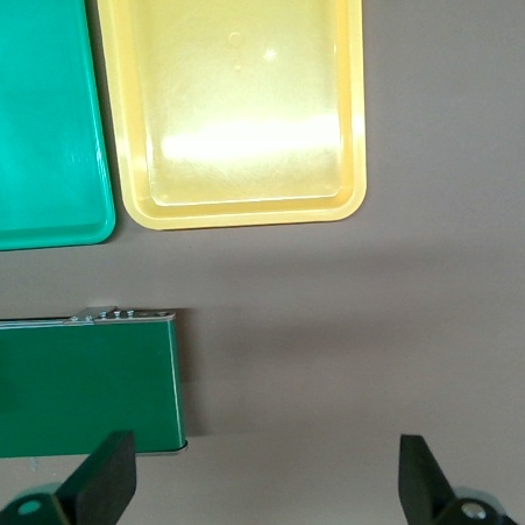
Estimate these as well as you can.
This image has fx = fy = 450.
Compared with the jaws, the tray seen at column 236, row 93 is off to the left.
To be level with the tray seen at column 236, row 93, the gripper must still advance 35.7 cm.
